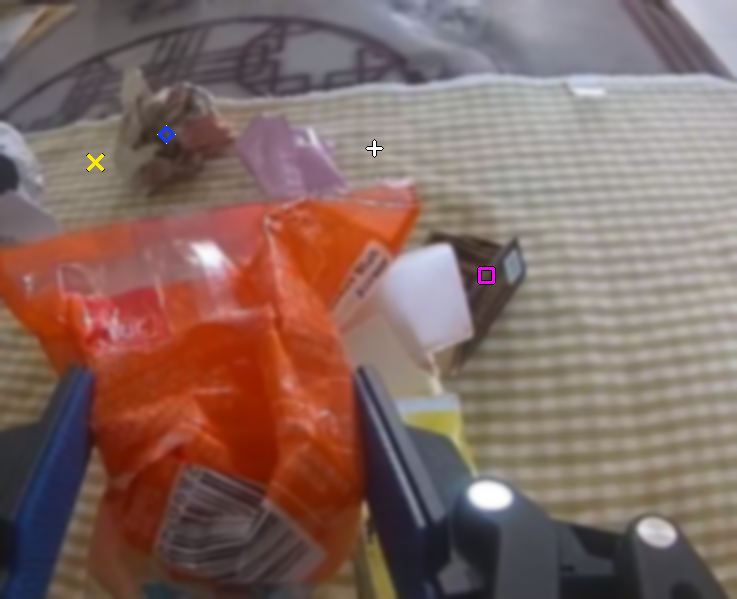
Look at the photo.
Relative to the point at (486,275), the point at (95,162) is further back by 0.13 m.
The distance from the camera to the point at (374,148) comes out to 0.36 m.
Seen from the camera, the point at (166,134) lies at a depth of 0.33 m.
